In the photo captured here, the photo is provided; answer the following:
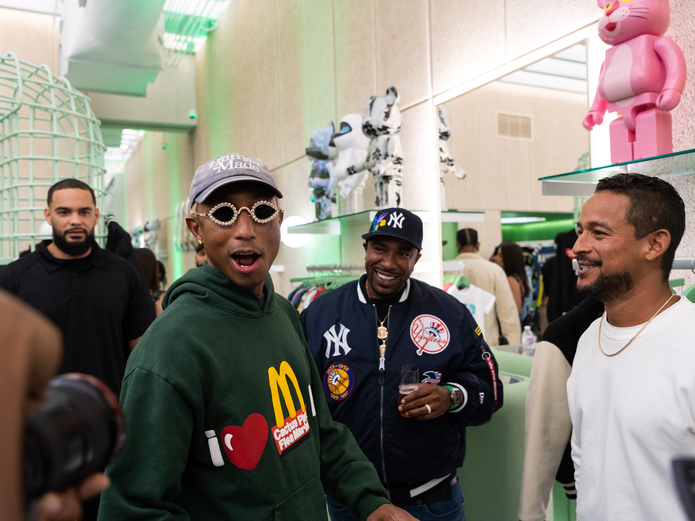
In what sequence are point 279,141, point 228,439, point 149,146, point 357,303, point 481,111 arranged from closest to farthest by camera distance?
1. point 228,439
2. point 357,303
3. point 481,111
4. point 279,141
5. point 149,146

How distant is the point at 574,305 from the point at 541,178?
631 mm

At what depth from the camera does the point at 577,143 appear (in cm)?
220

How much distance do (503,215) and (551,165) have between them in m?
0.38

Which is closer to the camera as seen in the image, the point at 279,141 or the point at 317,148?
the point at 317,148

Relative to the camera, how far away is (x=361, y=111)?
12.3ft

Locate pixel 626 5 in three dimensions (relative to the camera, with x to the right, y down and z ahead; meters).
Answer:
(0.86, -0.79, 1.56)

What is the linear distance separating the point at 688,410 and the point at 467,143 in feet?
6.80

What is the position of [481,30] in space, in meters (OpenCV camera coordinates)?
(0.70, -1.20, 2.64)

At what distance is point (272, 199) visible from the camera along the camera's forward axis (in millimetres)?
1216

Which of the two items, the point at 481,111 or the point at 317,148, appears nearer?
the point at 481,111

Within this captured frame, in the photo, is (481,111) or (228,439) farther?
(481,111)

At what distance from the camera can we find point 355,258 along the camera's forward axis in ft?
12.7

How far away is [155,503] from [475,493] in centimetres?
173

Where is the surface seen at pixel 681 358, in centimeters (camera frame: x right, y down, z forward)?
(70, 21, 106)

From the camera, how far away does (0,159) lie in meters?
3.93

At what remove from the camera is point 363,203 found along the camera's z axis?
12.2ft

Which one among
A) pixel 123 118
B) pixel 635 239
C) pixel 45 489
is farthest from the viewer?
pixel 123 118

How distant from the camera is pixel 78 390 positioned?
38cm

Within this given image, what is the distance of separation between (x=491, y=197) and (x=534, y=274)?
52cm

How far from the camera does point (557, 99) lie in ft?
7.54

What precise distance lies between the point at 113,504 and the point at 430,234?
8.02 ft

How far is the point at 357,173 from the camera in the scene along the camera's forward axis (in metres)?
3.29
